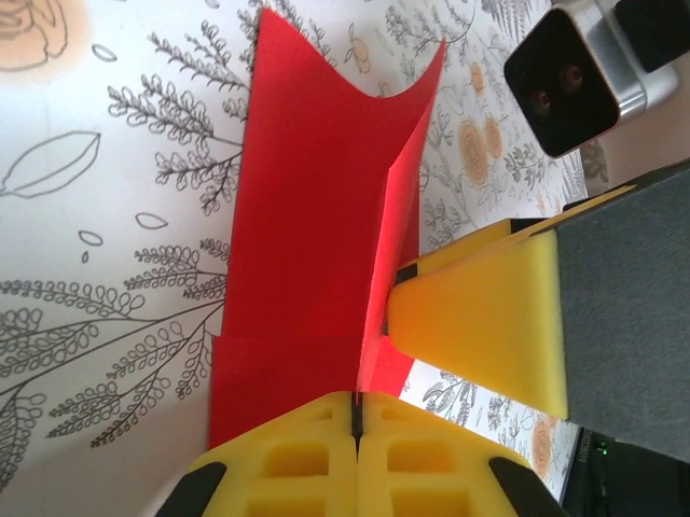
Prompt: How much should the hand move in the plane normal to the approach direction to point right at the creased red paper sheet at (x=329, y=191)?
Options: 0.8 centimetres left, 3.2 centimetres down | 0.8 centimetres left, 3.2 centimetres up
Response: 0.8 centimetres left, 3.2 centimetres up

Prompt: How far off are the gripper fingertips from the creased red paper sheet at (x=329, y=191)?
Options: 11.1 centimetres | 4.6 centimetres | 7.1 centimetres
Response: 7.1 centimetres

